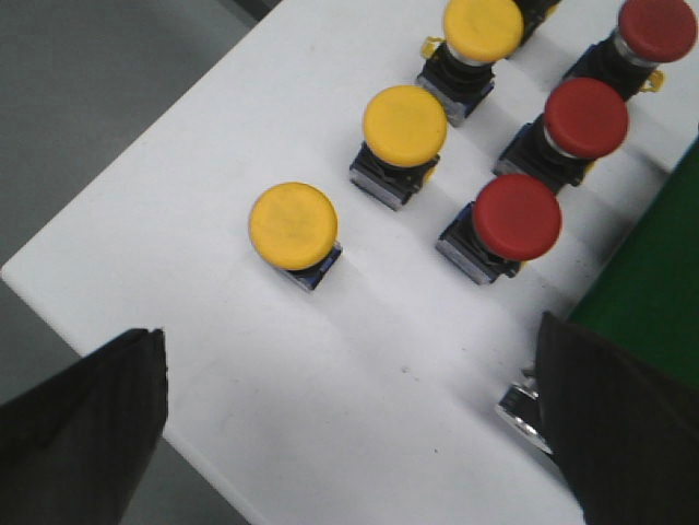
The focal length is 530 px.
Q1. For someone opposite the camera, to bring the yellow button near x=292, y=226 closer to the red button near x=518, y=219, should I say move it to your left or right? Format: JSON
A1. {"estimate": "left"}

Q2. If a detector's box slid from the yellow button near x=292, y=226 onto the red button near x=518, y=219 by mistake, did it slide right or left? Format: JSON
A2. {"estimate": "right"}

